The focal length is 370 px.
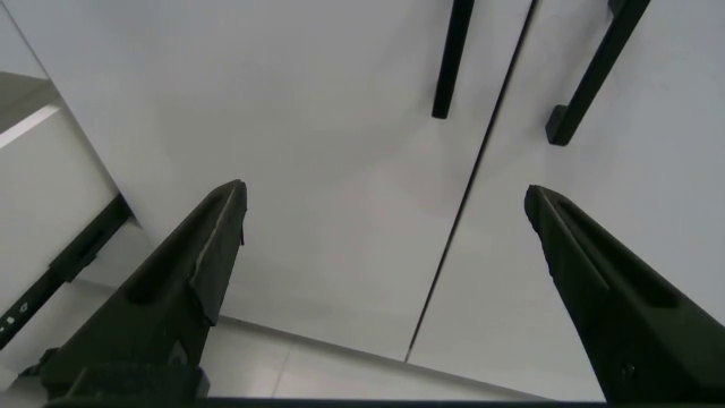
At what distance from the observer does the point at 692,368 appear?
0.063m

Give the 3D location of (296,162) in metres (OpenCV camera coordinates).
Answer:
(-0.062, -0.040, 0.356)

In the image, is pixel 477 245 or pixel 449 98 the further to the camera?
pixel 477 245

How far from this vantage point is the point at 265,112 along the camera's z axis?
0.324 metres

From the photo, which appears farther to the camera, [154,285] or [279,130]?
[279,130]

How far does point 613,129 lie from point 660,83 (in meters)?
0.038

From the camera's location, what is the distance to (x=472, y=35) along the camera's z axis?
0.790ft

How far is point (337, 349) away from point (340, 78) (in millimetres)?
556

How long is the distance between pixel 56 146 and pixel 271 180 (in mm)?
228

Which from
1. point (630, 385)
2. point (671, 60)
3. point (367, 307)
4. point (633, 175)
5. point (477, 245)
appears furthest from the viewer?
point (367, 307)

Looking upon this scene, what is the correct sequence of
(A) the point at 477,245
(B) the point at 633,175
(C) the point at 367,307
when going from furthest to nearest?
(C) the point at 367,307 → (A) the point at 477,245 → (B) the point at 633,175

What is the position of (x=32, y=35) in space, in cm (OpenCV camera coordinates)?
(-29.3, -15.1, 32.7)

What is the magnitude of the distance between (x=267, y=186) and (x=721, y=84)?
0.363 m

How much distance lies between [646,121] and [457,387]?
55.7 cm

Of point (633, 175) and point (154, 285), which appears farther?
point (633, 175)

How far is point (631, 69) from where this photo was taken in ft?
0.764

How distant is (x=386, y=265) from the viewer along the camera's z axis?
43.0 cm

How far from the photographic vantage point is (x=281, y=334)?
2.354 ft

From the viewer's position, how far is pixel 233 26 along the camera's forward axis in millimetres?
275

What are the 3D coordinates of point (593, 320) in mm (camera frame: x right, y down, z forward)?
(56, 28, 89)

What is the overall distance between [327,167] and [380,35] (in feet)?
0.433

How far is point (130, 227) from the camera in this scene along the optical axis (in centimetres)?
52.9

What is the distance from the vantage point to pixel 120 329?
0.069 metres
